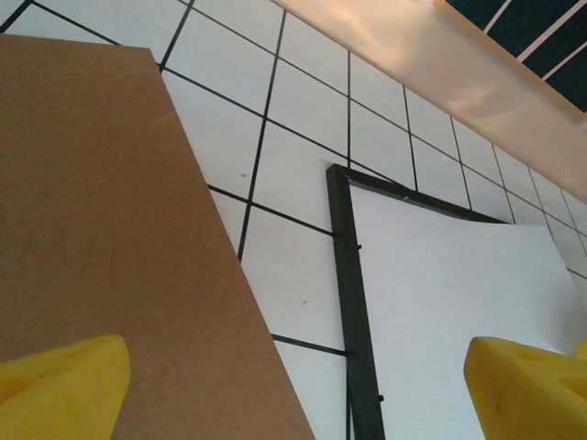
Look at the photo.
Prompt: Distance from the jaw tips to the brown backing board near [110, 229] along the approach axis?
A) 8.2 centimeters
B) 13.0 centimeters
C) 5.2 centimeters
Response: B

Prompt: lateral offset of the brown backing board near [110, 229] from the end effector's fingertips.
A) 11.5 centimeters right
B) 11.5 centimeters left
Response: B

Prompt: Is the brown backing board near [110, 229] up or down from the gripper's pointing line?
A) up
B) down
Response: B

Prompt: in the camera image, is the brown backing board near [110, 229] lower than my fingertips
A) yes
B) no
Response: B

